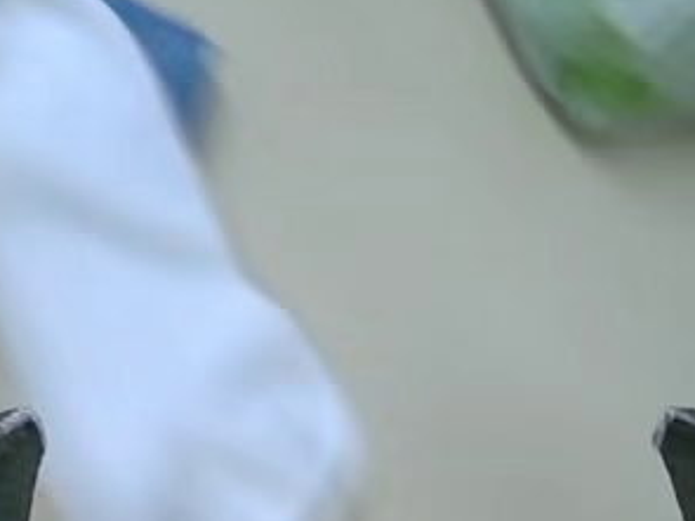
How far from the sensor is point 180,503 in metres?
0.25

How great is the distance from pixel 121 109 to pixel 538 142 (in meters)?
0.19

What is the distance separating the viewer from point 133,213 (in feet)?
0.93

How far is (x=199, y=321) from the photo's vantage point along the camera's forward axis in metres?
0.28

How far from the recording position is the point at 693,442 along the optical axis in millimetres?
98

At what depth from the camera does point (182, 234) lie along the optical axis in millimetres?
291

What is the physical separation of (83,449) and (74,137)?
97 mm

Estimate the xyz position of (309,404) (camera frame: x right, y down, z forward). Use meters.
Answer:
(-0.012, 0.044, 0.280)

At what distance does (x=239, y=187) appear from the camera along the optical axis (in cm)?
31.6

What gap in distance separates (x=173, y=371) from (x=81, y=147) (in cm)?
7.5

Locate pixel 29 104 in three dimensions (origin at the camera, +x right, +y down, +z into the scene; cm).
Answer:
(-9.7, -4.7, 28.0)

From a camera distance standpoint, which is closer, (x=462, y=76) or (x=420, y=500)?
(x=420, y=500)

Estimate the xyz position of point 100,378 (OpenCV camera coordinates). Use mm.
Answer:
(-70, 34, 257)

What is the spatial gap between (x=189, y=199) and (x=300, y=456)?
0.293ft

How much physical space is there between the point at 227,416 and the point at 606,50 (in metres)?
0.23

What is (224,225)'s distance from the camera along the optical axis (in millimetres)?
305

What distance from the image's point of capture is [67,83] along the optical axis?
288 millimetres

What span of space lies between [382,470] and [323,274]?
0.07 metres

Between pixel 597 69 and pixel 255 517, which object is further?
pixel 597 69

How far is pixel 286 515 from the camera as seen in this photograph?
260 mm
